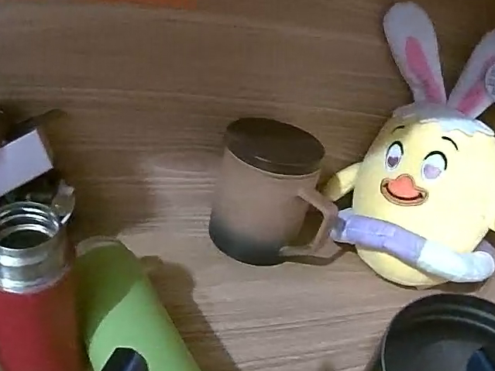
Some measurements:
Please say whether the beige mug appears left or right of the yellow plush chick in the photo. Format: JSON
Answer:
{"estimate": "left"}
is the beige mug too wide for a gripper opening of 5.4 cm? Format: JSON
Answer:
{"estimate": true}
